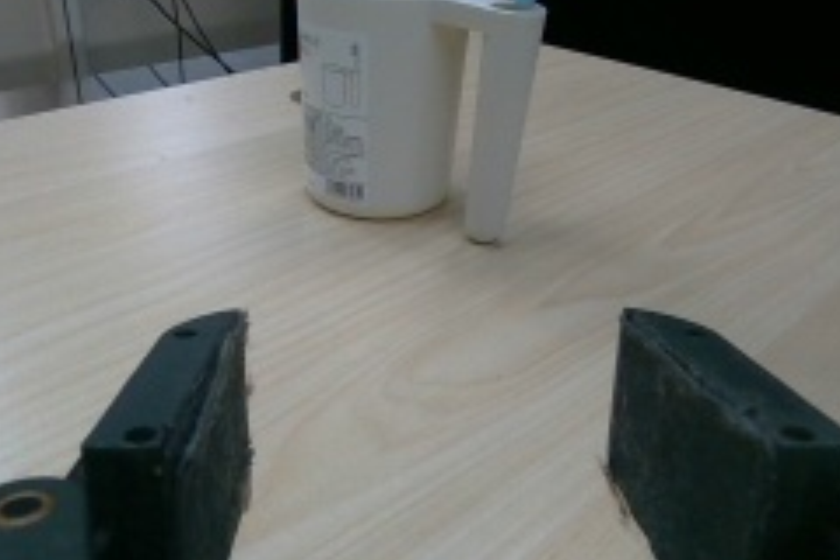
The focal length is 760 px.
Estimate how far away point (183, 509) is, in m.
0.072
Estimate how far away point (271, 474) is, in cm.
21.1
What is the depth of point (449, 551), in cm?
19.1
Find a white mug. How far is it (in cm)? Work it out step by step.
Pixel: (376, 75)
Edge pixels: (302, 79), (523, 118)
Apparent size = sqrt((523 - 302)^2 + (118 - 79)^2) = 224 px
Actual size ≈ 9.5 cm
Distance from the camera = focal length * actual size / apparent size = 760 * 9.5 / 224 = 32.2 cm
